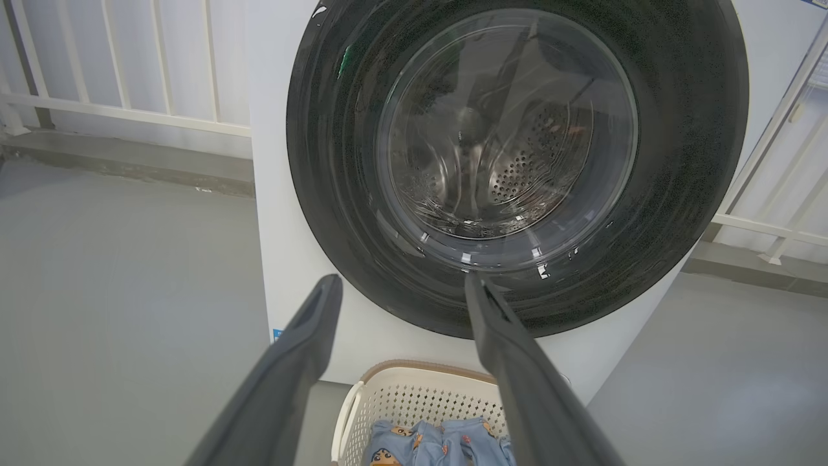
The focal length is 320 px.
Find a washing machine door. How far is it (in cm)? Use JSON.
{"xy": [336, 162], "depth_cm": 34.9}
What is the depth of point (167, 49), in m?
0.976
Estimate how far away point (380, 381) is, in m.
0.469
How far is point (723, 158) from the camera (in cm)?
29.3
